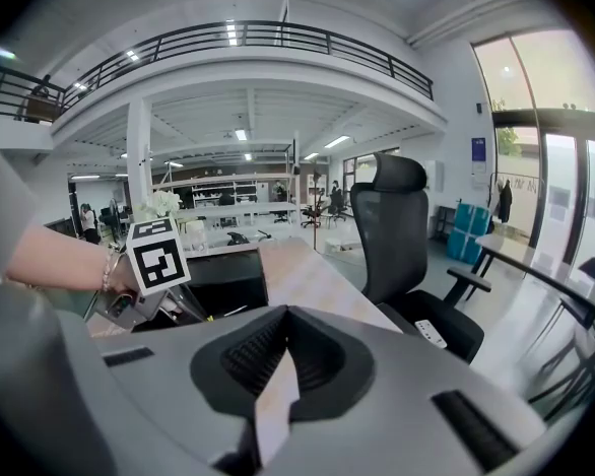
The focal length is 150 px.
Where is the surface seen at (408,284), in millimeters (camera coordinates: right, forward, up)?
(576, 685, -246)

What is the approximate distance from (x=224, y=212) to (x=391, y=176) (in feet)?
6.754

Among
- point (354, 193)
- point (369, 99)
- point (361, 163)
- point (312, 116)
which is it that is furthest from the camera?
point (361, 163)

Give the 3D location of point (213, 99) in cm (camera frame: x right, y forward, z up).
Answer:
(-141.6, 182.1, 235.6)

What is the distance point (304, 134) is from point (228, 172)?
9.740 ft

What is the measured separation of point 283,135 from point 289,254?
469.9 centimetres

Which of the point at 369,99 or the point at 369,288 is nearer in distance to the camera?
the point at 369,288

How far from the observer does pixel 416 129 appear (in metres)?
2.751

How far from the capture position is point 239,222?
13.031 ft

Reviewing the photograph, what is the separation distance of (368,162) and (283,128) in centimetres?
319.9

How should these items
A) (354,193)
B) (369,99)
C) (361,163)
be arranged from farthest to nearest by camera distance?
(361,163) → (369,99) → (354,193)

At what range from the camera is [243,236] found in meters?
1.827

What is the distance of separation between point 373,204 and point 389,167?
0.593ft

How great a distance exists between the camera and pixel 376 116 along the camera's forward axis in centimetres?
262.7

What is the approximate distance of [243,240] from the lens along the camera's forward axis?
5.812 ft

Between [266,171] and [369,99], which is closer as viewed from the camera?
[369,99]

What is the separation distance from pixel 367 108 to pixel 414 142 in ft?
6.857

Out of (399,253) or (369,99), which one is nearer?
(399,253)

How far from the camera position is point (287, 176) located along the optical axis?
6.113 feet

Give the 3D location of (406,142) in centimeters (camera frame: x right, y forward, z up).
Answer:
(303.7, 326.7, 258.0)

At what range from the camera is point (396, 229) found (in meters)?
0.618

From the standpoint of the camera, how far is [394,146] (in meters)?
3.826

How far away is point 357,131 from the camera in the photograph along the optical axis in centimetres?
366.5
